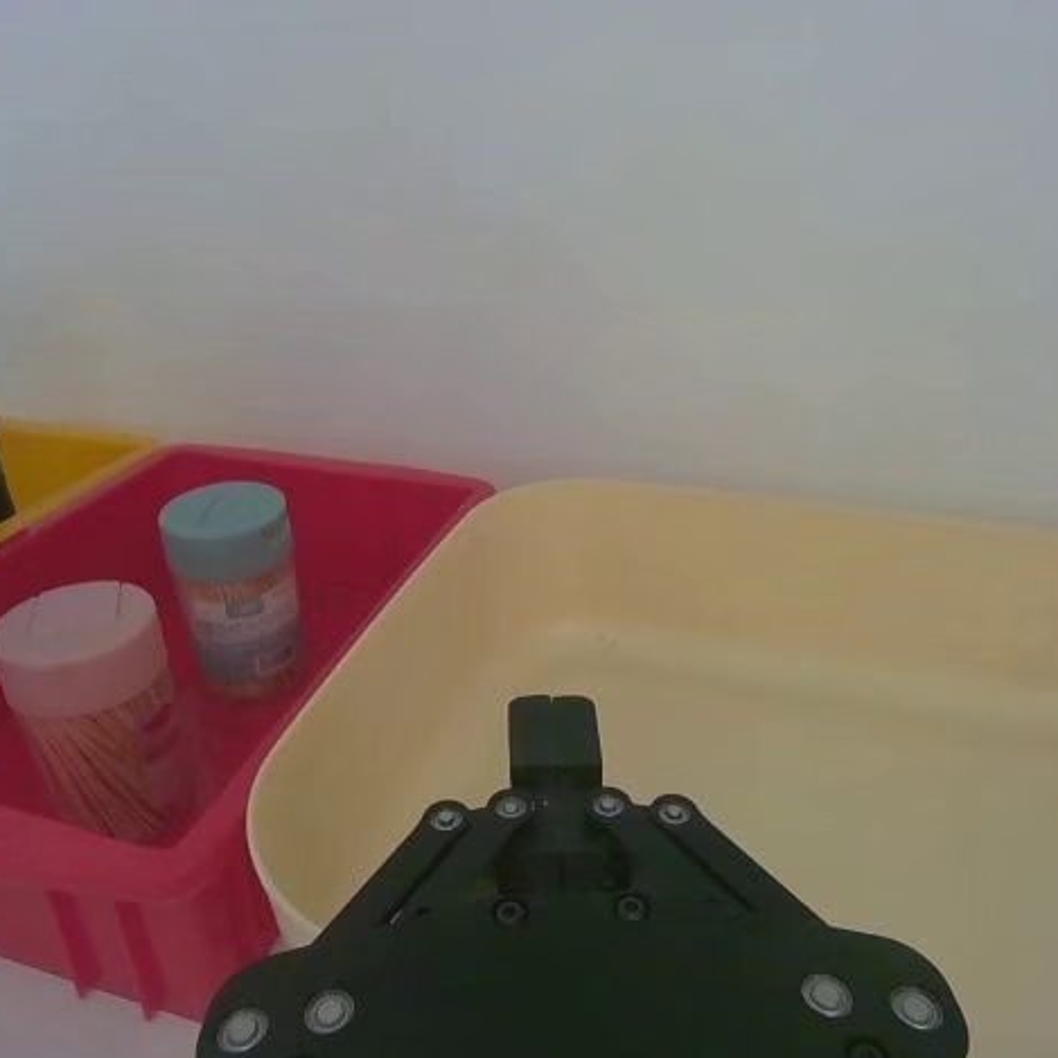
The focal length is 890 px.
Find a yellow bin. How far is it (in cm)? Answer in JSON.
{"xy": [53, 463], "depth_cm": 46.3}
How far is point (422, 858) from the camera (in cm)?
13.7
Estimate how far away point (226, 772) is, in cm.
33.5
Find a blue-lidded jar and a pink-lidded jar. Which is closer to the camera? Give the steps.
Blue-lidded jar: pixel (224, 531), depth: about 33.4 cm
Pink-lidded jar: pixel (77, 653), depth: about 26.3 cm
Compare the depths: 26.3 < 33.4
Closer: pink-lidded jar
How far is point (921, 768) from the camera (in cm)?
33.8
